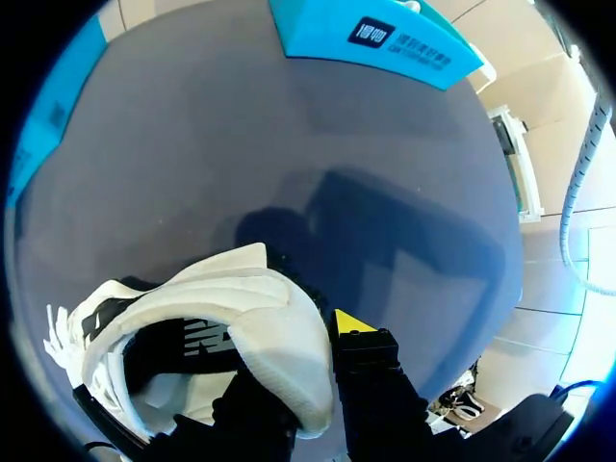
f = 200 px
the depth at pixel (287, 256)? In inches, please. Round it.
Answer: 7 inches or so.
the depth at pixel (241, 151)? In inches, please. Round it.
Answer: 7 inches or so.
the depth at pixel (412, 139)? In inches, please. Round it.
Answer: 10 inches or so.
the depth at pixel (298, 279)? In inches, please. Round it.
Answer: 7 inches or so.
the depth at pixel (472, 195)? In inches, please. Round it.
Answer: 12 inches or so.
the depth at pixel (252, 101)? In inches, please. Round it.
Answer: 7 inches or so.
